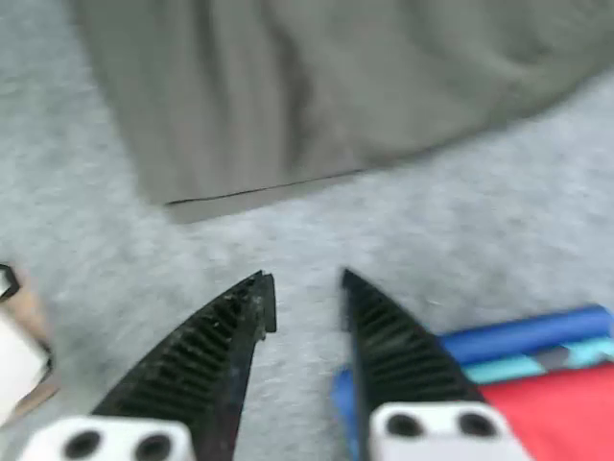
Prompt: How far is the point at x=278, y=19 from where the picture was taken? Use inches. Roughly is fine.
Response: about 7 in

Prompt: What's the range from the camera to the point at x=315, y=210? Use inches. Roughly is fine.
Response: about 8 in

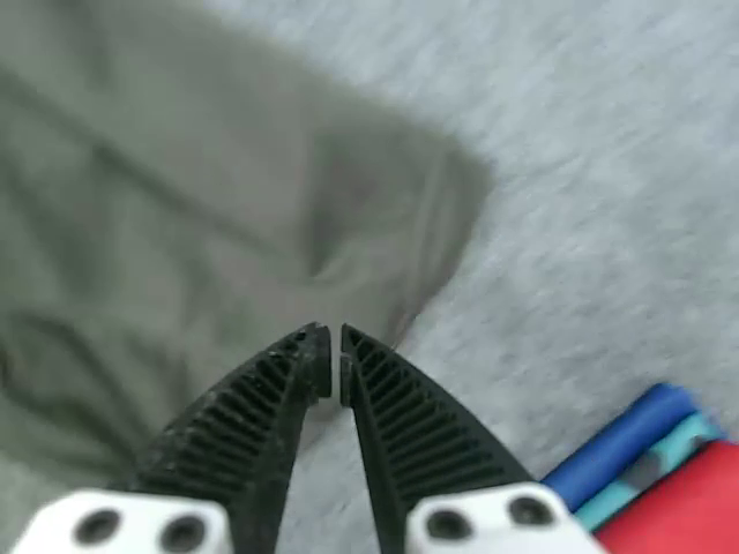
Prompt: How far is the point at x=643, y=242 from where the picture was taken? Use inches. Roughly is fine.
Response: about 9 in

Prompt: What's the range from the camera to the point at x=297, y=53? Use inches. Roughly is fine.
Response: about 8 in

